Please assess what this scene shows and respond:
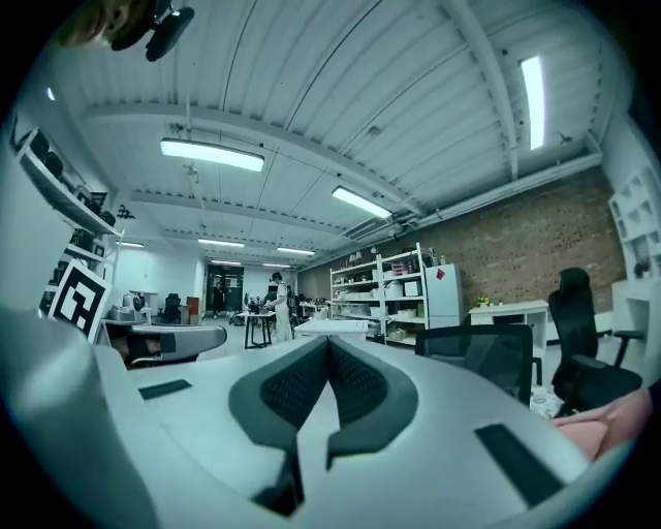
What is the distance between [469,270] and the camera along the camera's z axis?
2.255m

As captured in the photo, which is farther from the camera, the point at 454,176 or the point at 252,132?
the point at 454,176

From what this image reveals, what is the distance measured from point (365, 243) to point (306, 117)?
137.16 inches

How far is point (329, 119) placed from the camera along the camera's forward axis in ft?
4.230

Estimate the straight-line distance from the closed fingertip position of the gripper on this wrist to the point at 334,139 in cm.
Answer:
206.4

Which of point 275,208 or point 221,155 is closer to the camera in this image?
point 221,155

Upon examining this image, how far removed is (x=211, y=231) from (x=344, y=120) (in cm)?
427.2

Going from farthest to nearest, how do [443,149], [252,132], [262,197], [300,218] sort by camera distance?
[300,218]
[262,197]
[443,149]
[252,132]

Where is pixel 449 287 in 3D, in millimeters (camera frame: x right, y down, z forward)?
(1862, 417, 2087)

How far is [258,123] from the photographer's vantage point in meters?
1.196

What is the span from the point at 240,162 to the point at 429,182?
2.728 metres

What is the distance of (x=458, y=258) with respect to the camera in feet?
8.043

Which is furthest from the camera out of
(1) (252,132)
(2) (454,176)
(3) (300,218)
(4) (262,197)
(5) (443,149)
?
(3) (300,218)

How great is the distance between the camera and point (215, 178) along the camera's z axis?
191.6 cm

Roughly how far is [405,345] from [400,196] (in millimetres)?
2779

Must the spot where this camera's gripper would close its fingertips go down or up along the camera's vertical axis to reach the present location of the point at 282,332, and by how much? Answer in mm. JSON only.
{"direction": "down", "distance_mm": 1334}

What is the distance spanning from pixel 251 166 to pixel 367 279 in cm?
317.1

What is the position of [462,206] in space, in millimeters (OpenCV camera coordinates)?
(2260, -952, 2141)

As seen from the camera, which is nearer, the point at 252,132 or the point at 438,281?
the point at 252,132

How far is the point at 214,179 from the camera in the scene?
6.342 feet

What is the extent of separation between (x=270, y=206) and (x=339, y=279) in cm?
276.7

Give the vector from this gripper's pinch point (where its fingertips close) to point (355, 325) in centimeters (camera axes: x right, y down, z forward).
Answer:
(28.6, 68.3, 157.5)

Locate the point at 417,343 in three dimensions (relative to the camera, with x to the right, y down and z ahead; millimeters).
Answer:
(375, 357, 579)

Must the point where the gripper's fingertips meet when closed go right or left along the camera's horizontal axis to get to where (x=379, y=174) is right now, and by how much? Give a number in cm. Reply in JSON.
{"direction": "right", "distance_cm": 73.4}

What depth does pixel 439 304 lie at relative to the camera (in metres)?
2.185

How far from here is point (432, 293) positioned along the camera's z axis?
2.307m

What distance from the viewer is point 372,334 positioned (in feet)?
10.370
